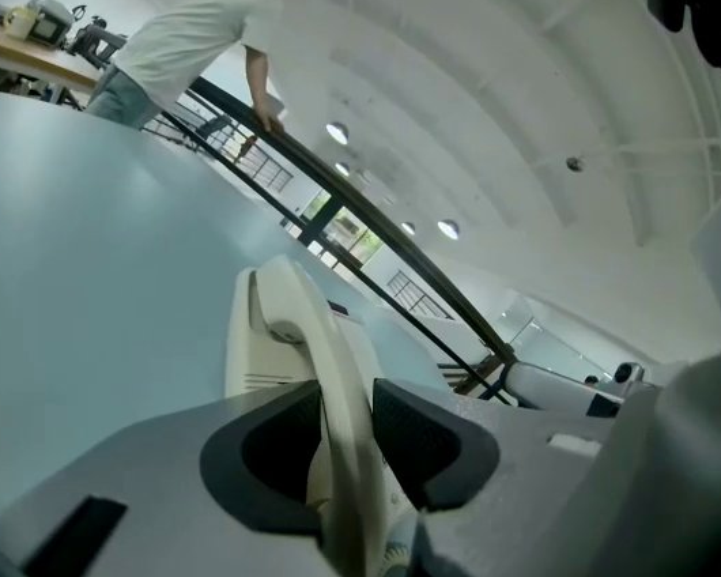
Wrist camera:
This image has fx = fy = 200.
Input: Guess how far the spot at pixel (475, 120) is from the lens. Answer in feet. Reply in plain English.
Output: Approximately 8.1 feet.
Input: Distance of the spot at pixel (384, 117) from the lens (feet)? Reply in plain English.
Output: About 12.2 feet from the camera.
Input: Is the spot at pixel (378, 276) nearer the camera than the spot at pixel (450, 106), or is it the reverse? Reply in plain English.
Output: The spot at pixel (450, 106) is the nearer one.
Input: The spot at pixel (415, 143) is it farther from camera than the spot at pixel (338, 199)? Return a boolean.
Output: True
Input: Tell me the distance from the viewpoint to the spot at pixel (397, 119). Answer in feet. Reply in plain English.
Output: Its depth is about 11.6 feet.
